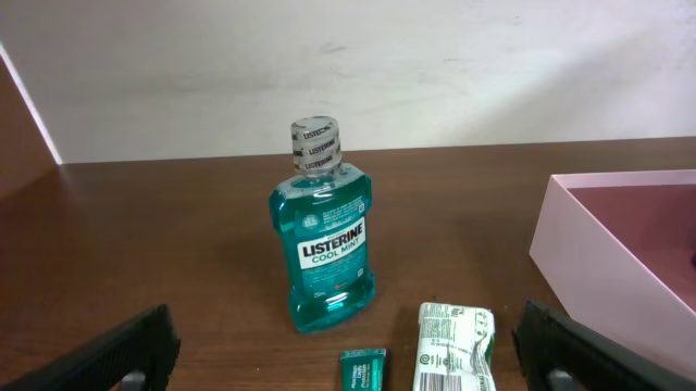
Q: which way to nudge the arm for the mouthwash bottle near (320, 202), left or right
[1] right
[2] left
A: [2]
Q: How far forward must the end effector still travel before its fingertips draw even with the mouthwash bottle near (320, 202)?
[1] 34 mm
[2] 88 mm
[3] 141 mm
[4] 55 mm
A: [3]
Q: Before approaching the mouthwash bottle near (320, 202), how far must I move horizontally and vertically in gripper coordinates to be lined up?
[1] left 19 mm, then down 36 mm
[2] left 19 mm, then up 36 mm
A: [1]
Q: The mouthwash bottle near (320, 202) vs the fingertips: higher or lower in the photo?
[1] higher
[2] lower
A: [1]
